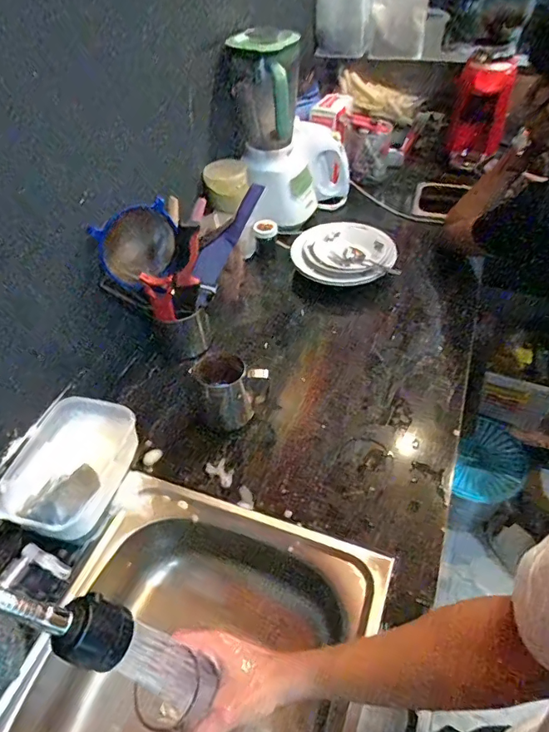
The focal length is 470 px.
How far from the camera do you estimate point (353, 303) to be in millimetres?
1011

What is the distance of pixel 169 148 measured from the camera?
897 mm

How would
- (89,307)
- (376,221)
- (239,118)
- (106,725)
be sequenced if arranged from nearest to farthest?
(106,725)
(89,307)
(239,118)
(376,221)

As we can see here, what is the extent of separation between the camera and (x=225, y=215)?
1.03 meters

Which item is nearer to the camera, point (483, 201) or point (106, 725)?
point (106, 725)

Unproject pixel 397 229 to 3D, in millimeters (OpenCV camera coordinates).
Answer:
(339, -376, 1306)

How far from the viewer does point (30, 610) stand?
13.42 inches

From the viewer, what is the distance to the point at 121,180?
758 mm

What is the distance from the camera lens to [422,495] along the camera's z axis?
0.68m

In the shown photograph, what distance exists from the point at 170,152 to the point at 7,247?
1.225 feet

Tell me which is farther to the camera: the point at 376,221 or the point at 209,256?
the point at 376,221

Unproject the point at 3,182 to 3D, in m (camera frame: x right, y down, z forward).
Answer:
(-0.378, -0.256, 0.660)

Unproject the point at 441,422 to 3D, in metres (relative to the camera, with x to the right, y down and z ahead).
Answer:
(0.271, 0.091, 0.768)

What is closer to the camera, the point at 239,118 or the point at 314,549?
the point at 314,549

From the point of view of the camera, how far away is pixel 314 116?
1.20 metres

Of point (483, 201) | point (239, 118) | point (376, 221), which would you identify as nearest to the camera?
point (239, 118)

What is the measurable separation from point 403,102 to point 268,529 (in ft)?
4.09

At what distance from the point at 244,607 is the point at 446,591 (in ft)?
3.45

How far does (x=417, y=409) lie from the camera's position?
0.81 m

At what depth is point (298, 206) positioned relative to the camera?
3.712 ft

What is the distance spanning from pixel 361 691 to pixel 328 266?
768mm

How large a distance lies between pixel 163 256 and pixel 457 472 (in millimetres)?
1029

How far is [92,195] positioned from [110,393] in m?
0.33
